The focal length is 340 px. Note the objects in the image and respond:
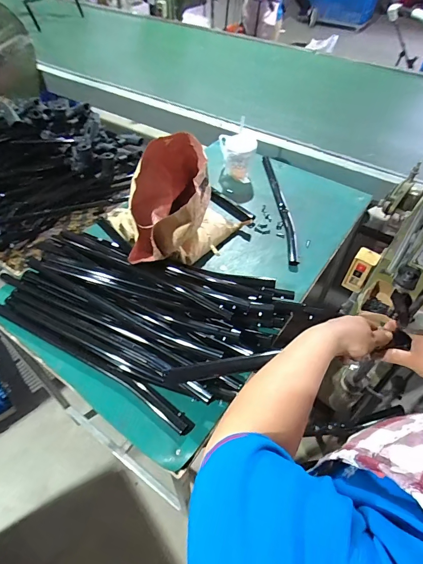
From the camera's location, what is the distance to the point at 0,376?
154.9 cm

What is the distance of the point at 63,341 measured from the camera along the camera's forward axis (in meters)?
0.724

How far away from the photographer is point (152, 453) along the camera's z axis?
604 millimetres

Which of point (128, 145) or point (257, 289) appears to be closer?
point (257, 289)

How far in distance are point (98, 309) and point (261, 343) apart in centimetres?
35.7

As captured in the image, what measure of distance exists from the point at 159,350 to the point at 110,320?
0.130m

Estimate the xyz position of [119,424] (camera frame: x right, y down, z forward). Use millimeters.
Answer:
(-169, 264, 634)

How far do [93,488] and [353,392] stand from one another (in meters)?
1.054

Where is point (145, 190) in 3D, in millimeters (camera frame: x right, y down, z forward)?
(-149, -206, 771)

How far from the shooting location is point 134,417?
25.18 inches

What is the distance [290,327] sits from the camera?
0.782 metres

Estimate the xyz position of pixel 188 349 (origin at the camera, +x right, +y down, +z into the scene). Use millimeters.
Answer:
(-45, 132, 668)

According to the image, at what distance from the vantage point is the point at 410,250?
392mm

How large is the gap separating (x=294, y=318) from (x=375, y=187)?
2.143 ft

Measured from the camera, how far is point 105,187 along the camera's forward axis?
1.067m

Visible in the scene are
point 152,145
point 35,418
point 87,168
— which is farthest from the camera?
point 35,418

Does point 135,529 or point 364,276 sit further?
point 135,529

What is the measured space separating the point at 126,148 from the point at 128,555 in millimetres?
1376

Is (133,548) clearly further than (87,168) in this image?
Yes

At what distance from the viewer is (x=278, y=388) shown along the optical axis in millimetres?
359

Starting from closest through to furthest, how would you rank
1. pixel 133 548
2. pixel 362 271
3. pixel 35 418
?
pixel 362 271, pixel 133 548, pixel 35 418

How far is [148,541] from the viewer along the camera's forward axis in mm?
1165

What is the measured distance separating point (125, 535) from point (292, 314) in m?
0.991
